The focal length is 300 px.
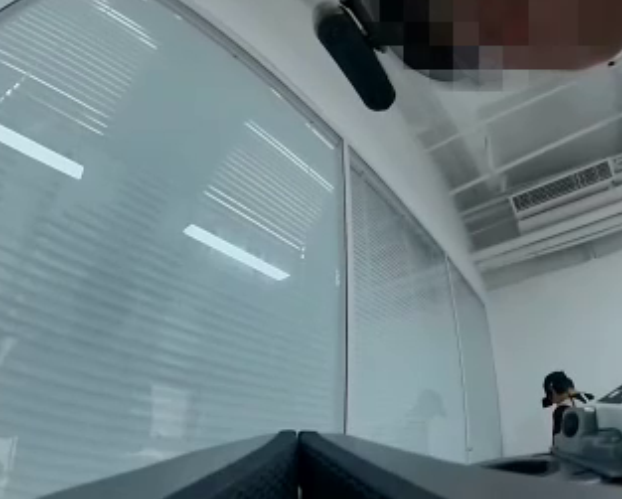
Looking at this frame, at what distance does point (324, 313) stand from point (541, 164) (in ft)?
8.958

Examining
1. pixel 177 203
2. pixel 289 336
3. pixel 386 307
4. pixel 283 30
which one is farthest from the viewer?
pixel 283 30

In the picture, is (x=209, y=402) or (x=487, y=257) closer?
(x=209, y=402)

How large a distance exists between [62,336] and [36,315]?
0.046m

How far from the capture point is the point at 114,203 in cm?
44.3

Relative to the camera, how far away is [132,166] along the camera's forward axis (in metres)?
0.489

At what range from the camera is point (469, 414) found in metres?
1.347

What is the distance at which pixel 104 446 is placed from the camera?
30.5cm

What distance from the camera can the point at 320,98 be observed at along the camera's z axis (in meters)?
1.180

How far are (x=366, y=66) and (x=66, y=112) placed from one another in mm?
515

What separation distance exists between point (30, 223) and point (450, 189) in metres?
2.820

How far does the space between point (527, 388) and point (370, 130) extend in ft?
7.242

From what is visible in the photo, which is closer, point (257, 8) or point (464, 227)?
point (257, 8)

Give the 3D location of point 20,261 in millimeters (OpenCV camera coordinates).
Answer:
(-392, 5, 308)

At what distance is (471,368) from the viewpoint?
1.567 m

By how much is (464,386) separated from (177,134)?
1.646 metres

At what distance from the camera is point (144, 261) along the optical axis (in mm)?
451

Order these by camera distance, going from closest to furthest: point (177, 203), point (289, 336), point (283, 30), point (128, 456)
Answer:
point (128, 456) < point (177, 203) < point (289, 336) < point (283, 30)

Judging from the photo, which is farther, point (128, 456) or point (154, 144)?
point (154, 144)

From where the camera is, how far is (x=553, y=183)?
1.961 metres

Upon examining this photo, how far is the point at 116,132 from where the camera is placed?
1.586ft

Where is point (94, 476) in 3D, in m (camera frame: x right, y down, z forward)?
(-0.291, 0.298, 0.277)

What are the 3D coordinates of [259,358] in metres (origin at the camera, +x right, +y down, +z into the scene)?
(-0.100, 0.213, 0.554)
